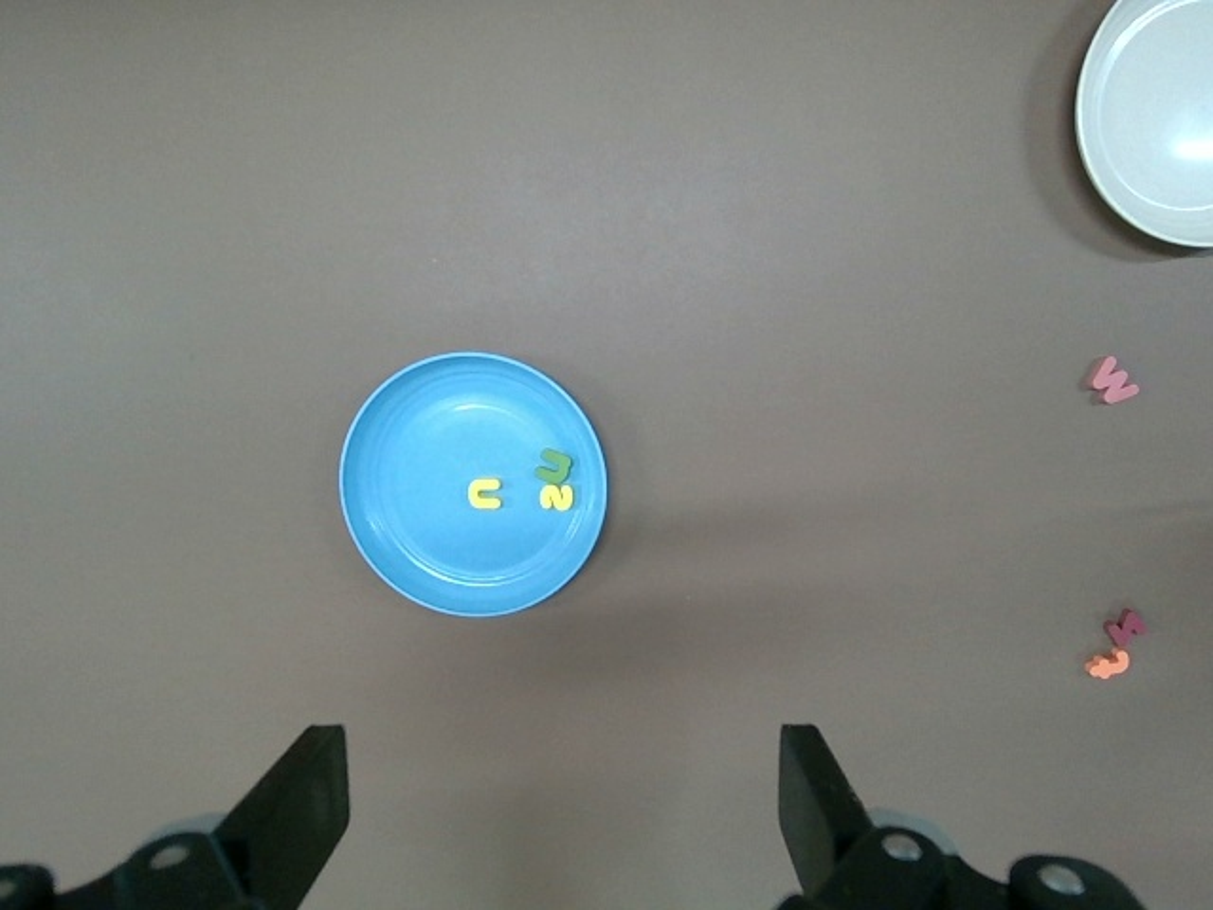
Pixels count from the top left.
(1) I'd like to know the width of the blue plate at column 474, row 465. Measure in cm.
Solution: It measures about 19.7 cm.
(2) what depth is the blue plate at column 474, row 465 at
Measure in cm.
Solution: 55.8 cm.
